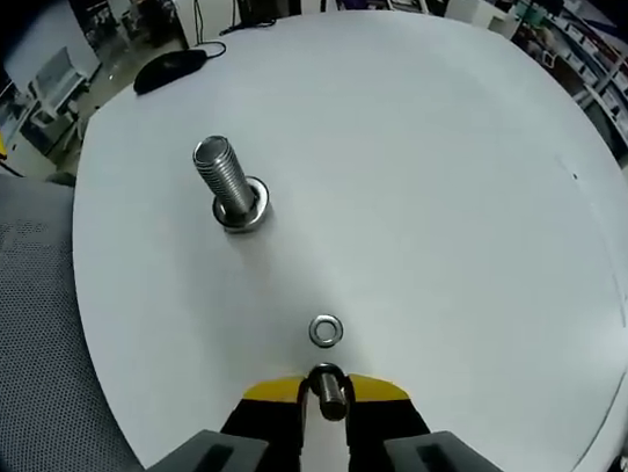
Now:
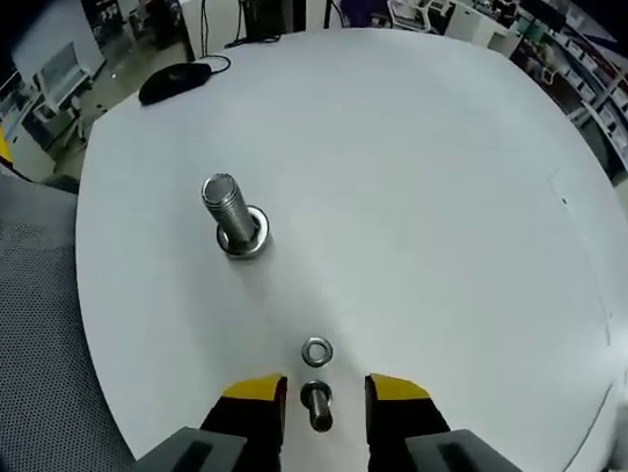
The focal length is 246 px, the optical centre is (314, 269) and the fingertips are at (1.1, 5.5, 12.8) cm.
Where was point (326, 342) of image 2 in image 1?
[336, 320]
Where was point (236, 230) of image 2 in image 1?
[233, 198]
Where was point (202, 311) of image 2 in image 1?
[200, 291]
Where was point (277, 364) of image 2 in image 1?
[283, 348]
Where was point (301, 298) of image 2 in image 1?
[306, 273]
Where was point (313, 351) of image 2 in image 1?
[321, 331]
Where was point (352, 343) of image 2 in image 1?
[358, 325]
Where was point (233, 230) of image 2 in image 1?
[229, 198]
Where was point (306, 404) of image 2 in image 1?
[316, 390]
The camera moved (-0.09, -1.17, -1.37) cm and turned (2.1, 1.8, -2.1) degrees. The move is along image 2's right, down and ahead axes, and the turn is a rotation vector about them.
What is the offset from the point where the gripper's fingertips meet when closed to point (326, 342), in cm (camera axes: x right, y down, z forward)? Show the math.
In image 1: (336, 320)
Lens distortion: too large to triangulate
Depth by eye: about 15.4 cm
Right of the camera = (x - centre x) * depth / focal length = (326 - 314) * 15.4 / 246 = 0.8 cm
Down from the camera = (y - centre y) * depth / focal length = (342 - 269) * 15.4 / 246 = 4.6 cm
Offset = (right, down, depth) - fingertips = (0.8, 4.6, 15.4) - (1.1, 5.5, 12.8) = (-0.3, -0.9, 2.6) cm
Between the fingers? no
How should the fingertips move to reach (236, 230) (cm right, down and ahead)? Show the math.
In image 1: (233, 198)
Lens distortion: too large to triangulate
Depth by eye: about 13.6 cm
Right of the camera: about -4.5 cm
Down from the camera: about -2.3 cm
Offset = (right, down, depth) - fingertips = (-4.5, -2.3, 13.6) - (1.1, 5.5, 12.8) = (-5.6, -7.8, 0.8) cm
Between the fingers? no
